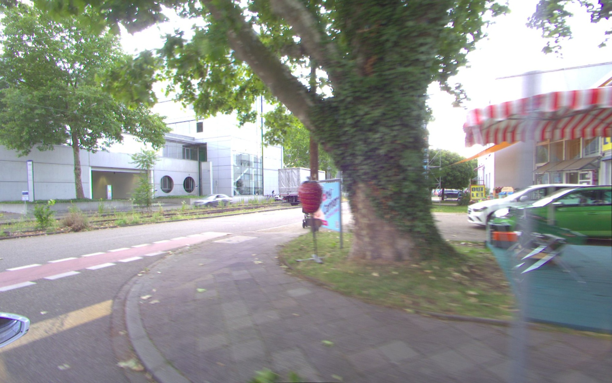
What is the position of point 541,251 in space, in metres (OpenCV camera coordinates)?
(4.01, 0.90, 5.35)

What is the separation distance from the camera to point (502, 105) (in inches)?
147

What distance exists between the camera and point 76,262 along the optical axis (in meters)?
6.83

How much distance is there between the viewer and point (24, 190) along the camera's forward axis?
2473 centimetres

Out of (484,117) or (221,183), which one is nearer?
(484,117)

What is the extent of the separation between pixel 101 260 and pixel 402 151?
6.88 meters

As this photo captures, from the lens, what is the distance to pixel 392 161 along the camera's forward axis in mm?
4562

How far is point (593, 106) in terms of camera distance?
3343mm

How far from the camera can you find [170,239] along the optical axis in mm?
10158

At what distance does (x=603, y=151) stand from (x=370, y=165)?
674 inches

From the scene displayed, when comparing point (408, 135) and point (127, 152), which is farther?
point (127, 152)

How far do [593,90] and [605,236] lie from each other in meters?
6.39

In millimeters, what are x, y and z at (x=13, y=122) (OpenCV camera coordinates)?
(-21254, -5212, 22713)

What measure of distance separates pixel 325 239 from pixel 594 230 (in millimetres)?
6693

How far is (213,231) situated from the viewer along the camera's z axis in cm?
1213

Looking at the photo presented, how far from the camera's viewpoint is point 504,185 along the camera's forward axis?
2175 cm

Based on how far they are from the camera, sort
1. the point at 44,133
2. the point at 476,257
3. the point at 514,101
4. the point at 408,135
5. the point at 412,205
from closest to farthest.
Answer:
the point at 514,101, the point at 408,135, the point at 412,205, the point at 476,257, the point at 44,133

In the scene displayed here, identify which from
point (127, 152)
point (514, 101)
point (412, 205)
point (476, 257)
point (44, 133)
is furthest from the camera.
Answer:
point (127, 152)

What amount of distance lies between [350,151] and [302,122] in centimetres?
90

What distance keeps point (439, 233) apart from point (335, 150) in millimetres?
2123

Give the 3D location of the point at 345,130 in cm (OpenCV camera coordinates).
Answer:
(60, -98, 477)

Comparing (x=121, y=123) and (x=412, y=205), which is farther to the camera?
(x=121, y=123)

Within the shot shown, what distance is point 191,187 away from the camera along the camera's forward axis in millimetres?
55604
